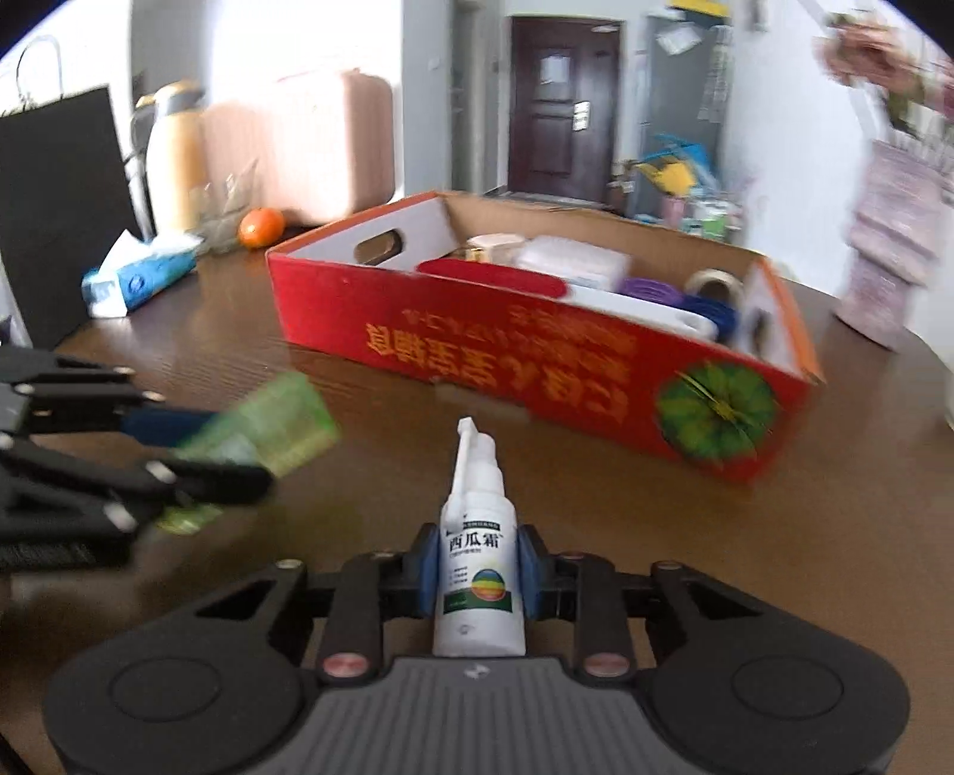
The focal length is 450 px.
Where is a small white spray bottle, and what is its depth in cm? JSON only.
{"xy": [478, 617], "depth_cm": 10.2}
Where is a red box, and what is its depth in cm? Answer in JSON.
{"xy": [710, 405], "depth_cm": 18.4}
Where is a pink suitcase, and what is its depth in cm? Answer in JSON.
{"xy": [319, 135], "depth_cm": 46.1}
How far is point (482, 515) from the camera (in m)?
0.131
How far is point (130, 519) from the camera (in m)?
0.097
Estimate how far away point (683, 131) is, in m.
2.142
